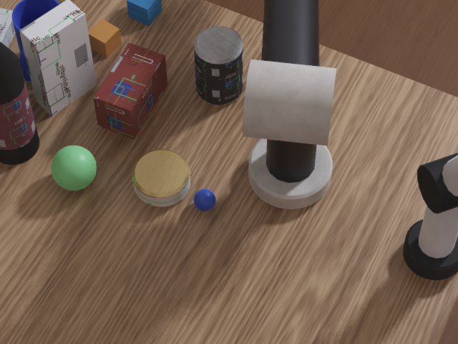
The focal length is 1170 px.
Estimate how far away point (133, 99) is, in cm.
174.1
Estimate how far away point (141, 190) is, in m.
1.703
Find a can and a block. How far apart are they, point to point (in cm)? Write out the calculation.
Can: pixel (219, 65), depth ≈ 174.0 cm
Block: pixel (104, 38), depth ≈ 185.5 cm
Offset across the image ≈ 19.1 cm
Depth offset = 185.5 − 174.0 = 11.5 cm
Total distance = √(offset across the image² + depth offset²) = √(19.1² + 11.5²) = 22.3 cm
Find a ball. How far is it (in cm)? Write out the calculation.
Position in the image: (205, 200)
Edges: (205, 189), (205, 211)
Span in pixels = 211 − 189 = 22 px
Actual span ≈ 3.1 cm
Depth = focal length × actual span ÷ span in pixels = 1170 × 3.1 ÷ 22 = 164.9 cm
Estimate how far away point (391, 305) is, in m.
1.632
